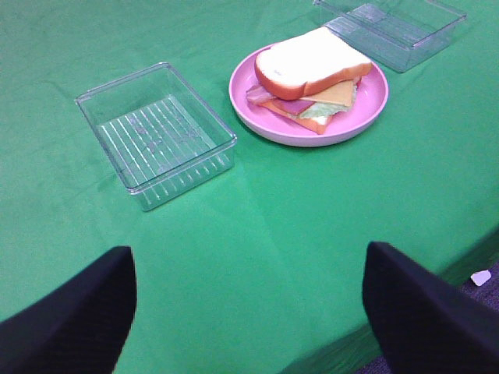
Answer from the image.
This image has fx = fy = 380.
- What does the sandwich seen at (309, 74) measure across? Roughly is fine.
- 14cm
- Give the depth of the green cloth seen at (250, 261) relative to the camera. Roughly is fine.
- 39cm
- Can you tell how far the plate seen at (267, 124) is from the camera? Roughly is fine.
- 51cm
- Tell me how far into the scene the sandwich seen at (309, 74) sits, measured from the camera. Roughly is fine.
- 49cm
